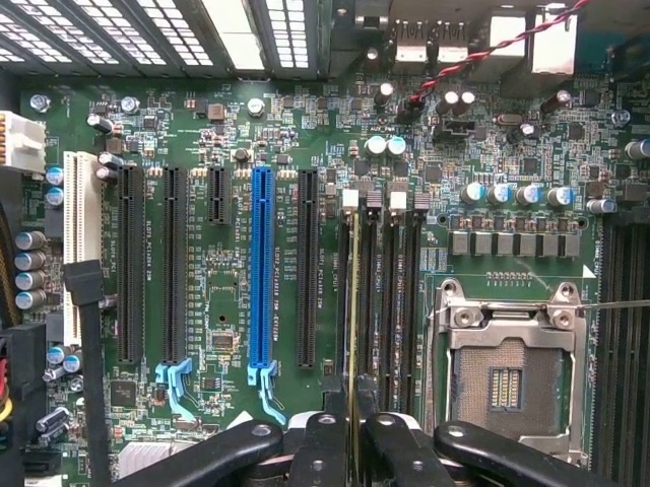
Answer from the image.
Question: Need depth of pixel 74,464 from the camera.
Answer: around 193 mm

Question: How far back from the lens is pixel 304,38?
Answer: around 147 mm

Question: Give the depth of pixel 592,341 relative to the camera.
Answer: around 191 mm

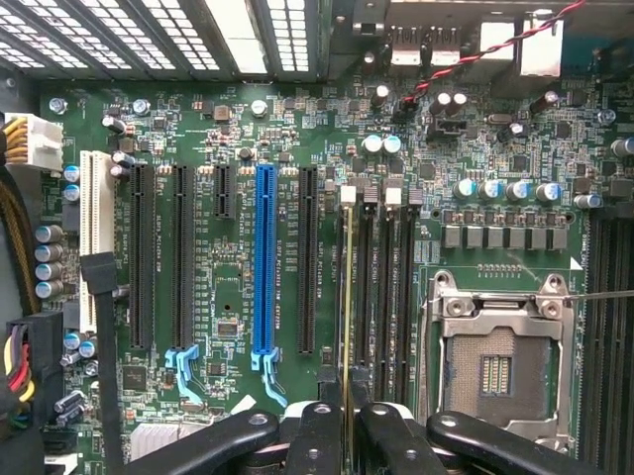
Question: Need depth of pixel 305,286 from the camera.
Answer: around 191 mm

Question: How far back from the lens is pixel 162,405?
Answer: around 199 mm

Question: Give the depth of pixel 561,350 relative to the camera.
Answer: around 193 mm

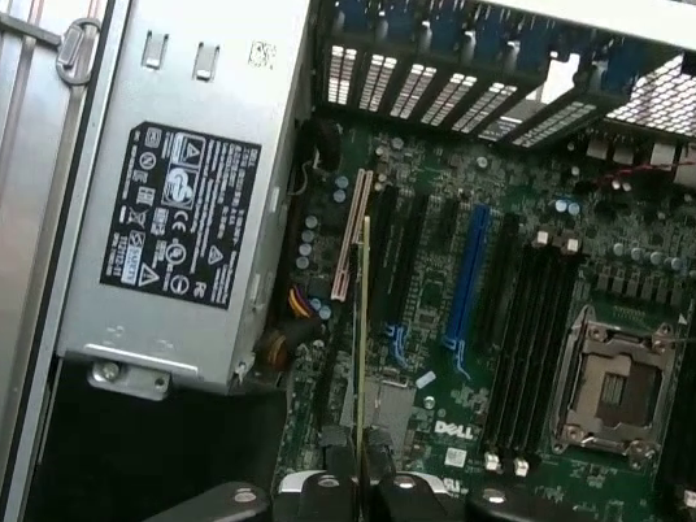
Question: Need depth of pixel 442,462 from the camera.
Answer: around 346 mm

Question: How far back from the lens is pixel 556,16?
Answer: around 199 mm

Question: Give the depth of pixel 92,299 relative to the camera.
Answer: around 192 mm

